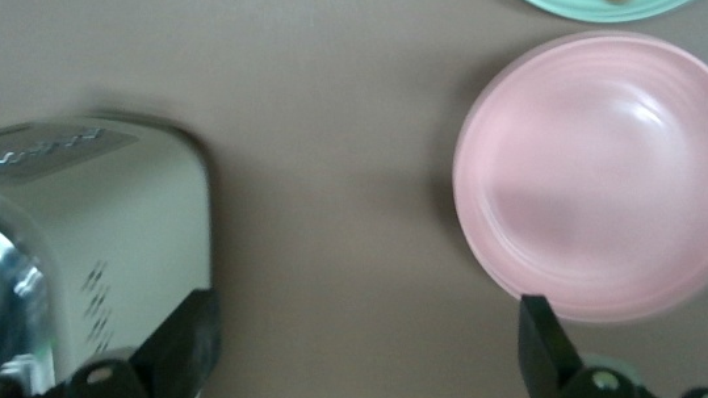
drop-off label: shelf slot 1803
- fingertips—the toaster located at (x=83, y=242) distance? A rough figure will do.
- 165 mm
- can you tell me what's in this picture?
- a robot gripper is over a greyish surface with a pale toaster on the left, a pink dish on the right and part of a mint green dish at the top.
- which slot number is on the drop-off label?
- slot 1803
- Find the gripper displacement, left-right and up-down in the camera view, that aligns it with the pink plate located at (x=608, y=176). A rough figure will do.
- 158 mm to the right; 11 mm up
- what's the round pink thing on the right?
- it's a shiny pink plate or shallow bowl.
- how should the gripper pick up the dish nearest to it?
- pinch it gently by the rim
